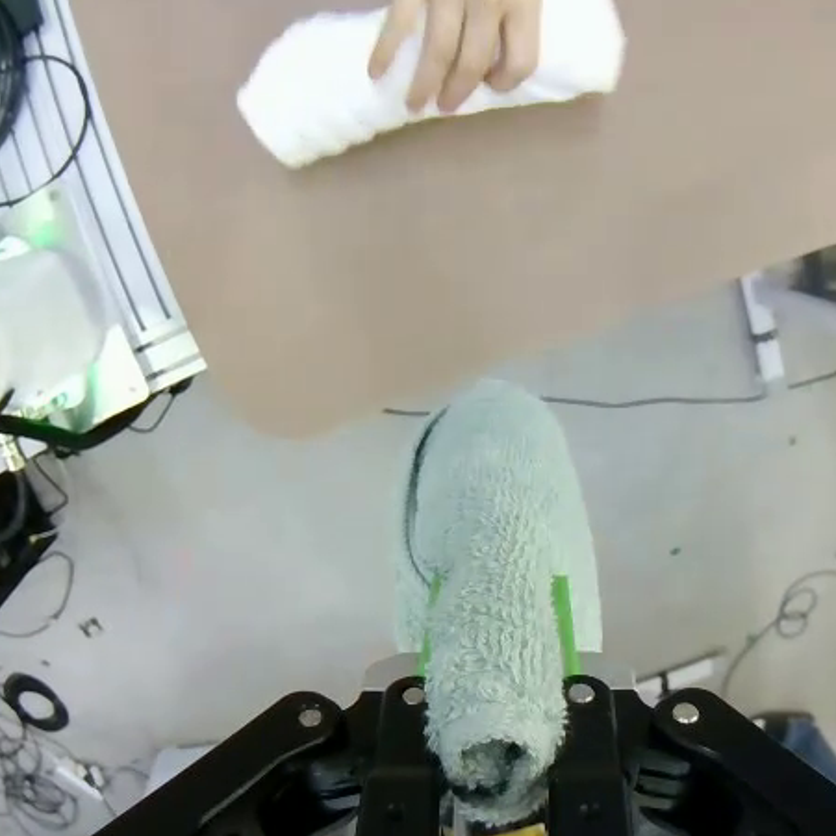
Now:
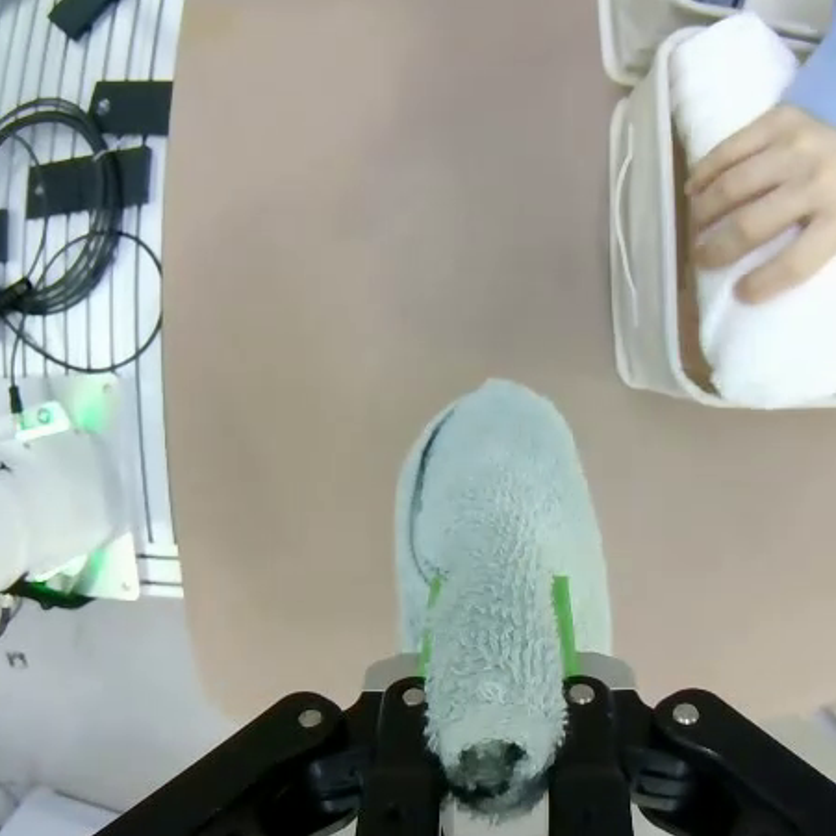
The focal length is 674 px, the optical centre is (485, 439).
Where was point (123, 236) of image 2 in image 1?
[28, 61]
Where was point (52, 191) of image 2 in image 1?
out of view
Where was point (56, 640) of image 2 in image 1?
[120, 584]
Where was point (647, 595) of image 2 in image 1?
[657, 124]
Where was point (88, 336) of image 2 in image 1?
[22, 164]
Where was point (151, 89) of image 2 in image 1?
out of view
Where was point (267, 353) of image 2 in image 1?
[193, 26]
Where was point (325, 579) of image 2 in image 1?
[321, 216]
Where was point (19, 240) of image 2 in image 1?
out of view
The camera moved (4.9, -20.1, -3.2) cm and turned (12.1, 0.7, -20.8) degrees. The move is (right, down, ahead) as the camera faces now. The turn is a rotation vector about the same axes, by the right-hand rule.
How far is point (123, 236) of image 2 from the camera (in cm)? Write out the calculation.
In image 1: (28, 61)
Lens distortion: too large to triangulate
Depth ≈ 59.0 cm
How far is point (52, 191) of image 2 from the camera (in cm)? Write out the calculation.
In image 1: out of view, so can't triangulate
Depth ≈ 56.5 cm
